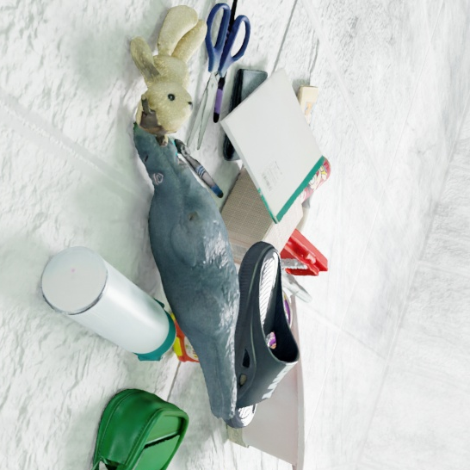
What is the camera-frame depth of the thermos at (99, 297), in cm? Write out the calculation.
Edge pixels: (46, 263), (173, 342)
Physical size across the line of sight ≈ 15.8 cm
Size in the image = √((173 − 46)² + (342 − 263)²) = 150 px
Focal length ≈ 790 px
Depth = focal length × physical size / size in the image = 790 × 15.8 / 150 = 83.2 cm
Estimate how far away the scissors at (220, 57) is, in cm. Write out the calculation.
Edge pixels: (223, 2), (198, 149)
Physical size across the line of sight ≈ 17.9 cm
Size in the image = √((223 − 198)² + (149 − 2)²) = 149 px
Depth = focal length × physical size / size in the image = 790 × 17.9 / 149 = 94.9 cm
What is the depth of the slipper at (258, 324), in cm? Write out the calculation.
Edge pixels: (261, 242), (247, 426)
Physical size across the line of sight ≈ 24.4 cm
Size in the image = √((261 − 247)² + (426 − 242)²) = 185 px
Depth = focal length × physical size / size in the image = 790 × 24.4 / 185 = 104.2 cm
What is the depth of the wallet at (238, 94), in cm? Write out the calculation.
Edge pixels: (257, 69), (225, 160)
Physical size across the line of sight ≈ 13.0 cm
Size in the image = √((257 − 225)² + (160 − 69)²) = 96 px
Depth = focal length × physical size / size in the image = 790 × 13.0 / 96 = 107.0 cm
